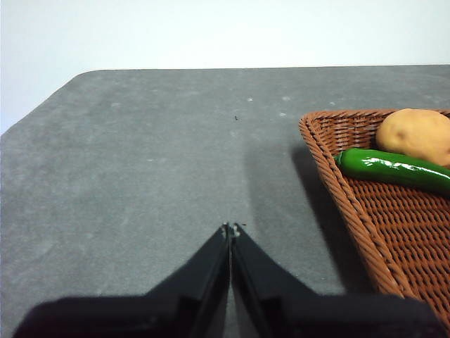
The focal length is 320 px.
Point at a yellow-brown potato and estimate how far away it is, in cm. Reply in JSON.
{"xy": [415, 135], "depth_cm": 32.1}
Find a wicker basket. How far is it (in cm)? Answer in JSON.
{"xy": [351, 211], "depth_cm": 22.5}
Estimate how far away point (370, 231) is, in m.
0.211
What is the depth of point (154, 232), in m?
0.299
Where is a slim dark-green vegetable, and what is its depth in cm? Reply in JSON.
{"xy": [394, 169], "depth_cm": 32.2}
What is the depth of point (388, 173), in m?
0.325
